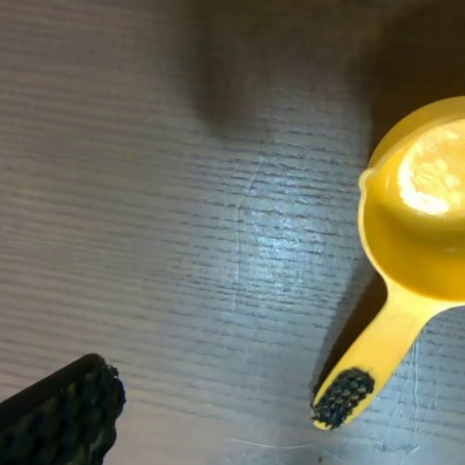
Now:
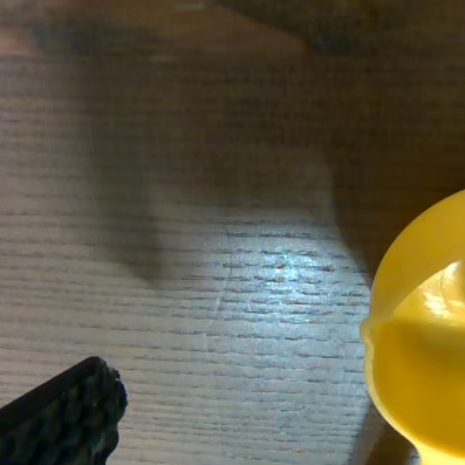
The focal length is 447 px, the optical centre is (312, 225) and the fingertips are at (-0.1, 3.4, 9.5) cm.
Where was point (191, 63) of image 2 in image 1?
out of view
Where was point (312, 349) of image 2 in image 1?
[315, 226]
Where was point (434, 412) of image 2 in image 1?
[400, 263]
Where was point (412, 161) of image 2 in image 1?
[403, 87]
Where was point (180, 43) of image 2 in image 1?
out of view
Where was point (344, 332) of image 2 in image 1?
[341, 215]
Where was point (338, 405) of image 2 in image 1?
[329, 275]
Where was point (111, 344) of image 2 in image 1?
[163, 210]
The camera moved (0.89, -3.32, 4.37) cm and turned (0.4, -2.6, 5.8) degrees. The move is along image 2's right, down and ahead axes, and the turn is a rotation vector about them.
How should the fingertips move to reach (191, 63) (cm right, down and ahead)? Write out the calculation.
In image 1: out of view, so can't triangulate
Depth by eye ~ 9.7 cm
Right of the camera = (x - centre x) * depth / focal length = (191 - 312) * 9.7 / 447 = -2.6 cm
Down from the camera = (y - centre y) * depth / focal length = (63 - 225) * 9.7 / 447 = -3.5 cm
Offset = (right, down, depth) - fingertips = (-2.6, -3.5, 9.7) - (-0.1, 3.4, 9.5) = (-2.5, -6.9, 0.2) cm
Between the fingers? no
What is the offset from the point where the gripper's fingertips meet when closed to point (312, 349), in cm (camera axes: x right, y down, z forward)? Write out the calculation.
In image 1: (315, 226)
Lens distortion: small
Without the rotation = (315, 226) rotated by (-0.4, 2.6, -5.8) degrees = (336, 228)
Shift in y = 228 - 349 = -121 px
Pixels from centre = 228 - 225 = 3 px
Depth = (focal length * move down - pixels from centre * move ahead) / shift = (447 * (-3.32) - 3 * 4.37) / (-121) = (-1484.04 - 13.11) / (-121) = -1497.15 / (-121) = 12.4 cm
Right of the camera = (x - centre x) * depth / focal length = (312 - 312) * 12.4 / 447 = 0.0 cm
Down from the camera = (y - centre y) * depth / focal length = (349 - 225) * 12.4 / 447 = 3.4 cm
Offset = (right, down, depth) - fingertips = (0.0, 3.4, 12.4) - (-0.1, 3.4, 9.5) = (0.1, 0.0, 2.9) cm
Between the fingers? no
